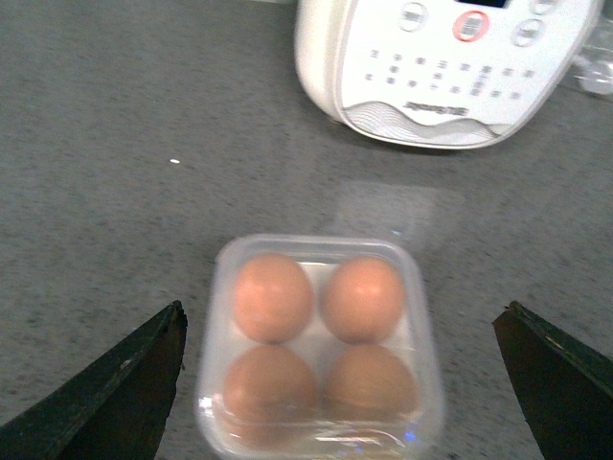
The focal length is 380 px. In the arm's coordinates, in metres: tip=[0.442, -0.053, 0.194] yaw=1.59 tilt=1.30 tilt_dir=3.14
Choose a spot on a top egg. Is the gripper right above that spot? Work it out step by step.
Top egg: pixel (273, 291)
Going straight down, the gripper lands at: (312, 405)
Offset right in the image ~ -0.018 m
Offset up in the image ~ 0.044 m
Image right, in the arm's axes = (cos(yaw), sin(yaw)) = (cos(1.59), sin(1.59)) = (-0.019, 1.000)
Image up, in the arm's axes = (-sin(yaw), cos(yaw)) = (-1.000, -0.019)
Move = offset right * image right + offset up * image up = -0.018 * (-0.019, 1.000) + 0.044 * (-1.000, -0.019) = (-0.044, -0.019) m
New position = tip + move = (0.442, -0.053) + (-0.044, -0.019) = (0.398, -0.072) m
Distance to move = sqrt((-0.044)**2 + (-0.019)**2) = 0.048 m
Lined up (within 0.02 m)? 0.048 >= 0.02, so no
